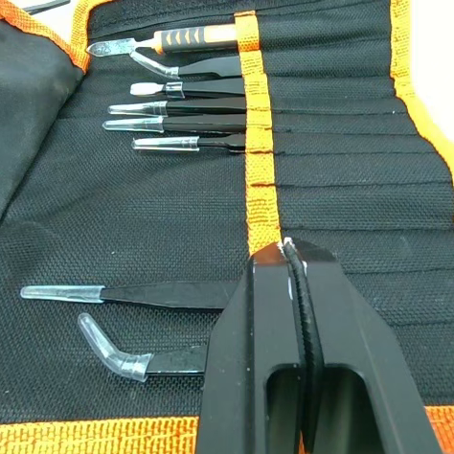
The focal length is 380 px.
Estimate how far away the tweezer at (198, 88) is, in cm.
17.2
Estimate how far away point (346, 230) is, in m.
0.118
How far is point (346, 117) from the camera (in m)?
0.155
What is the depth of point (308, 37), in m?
0.174
